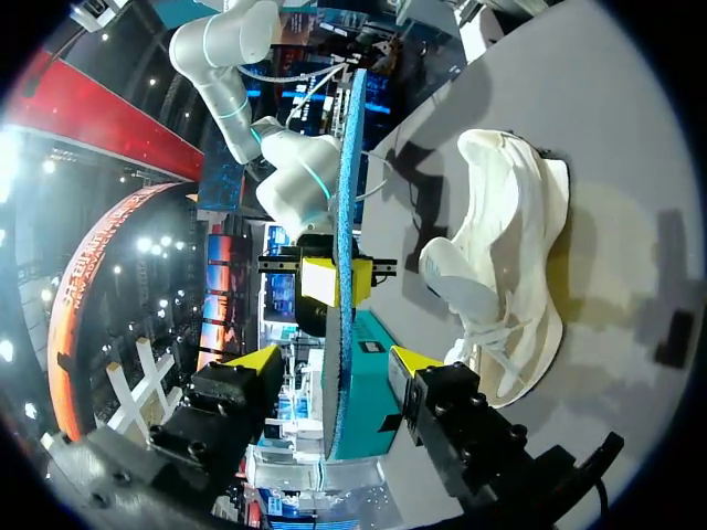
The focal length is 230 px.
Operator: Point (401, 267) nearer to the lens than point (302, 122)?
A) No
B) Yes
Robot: B
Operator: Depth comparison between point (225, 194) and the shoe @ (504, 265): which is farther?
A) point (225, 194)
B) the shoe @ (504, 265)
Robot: A
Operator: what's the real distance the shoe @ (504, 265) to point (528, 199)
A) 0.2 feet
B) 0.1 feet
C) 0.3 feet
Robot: A
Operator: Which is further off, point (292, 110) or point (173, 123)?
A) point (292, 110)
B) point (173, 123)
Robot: B
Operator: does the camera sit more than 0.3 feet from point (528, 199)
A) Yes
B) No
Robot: A
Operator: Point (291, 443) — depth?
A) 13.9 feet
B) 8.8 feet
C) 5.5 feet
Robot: A
